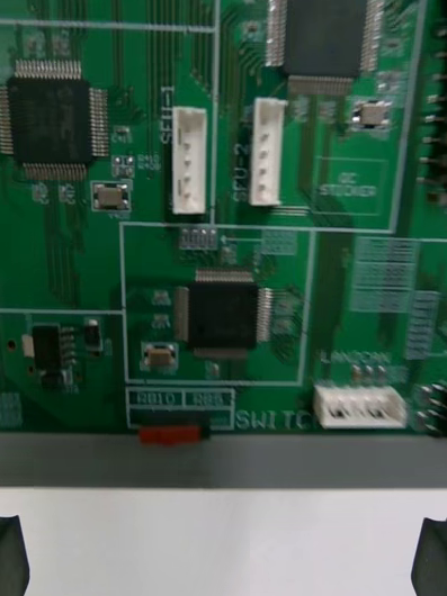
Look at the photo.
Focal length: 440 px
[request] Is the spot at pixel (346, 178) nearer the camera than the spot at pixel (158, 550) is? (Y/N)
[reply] Y
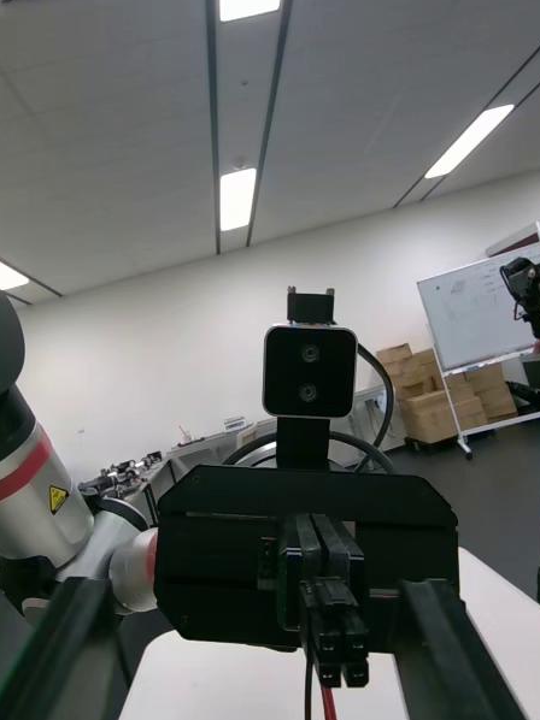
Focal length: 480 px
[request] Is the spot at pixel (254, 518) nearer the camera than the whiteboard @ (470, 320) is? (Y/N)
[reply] Y
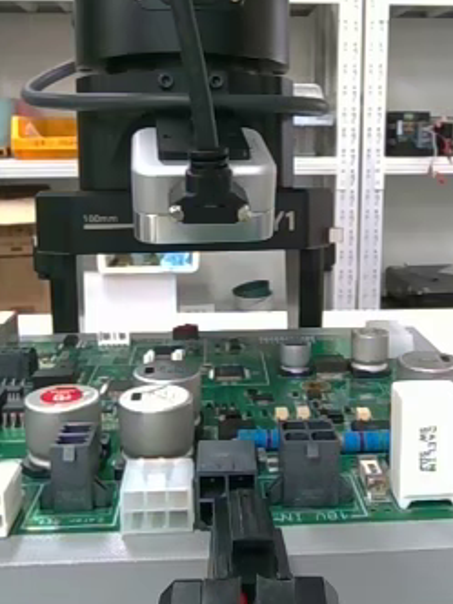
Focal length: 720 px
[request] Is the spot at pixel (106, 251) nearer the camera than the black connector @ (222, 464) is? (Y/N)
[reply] N
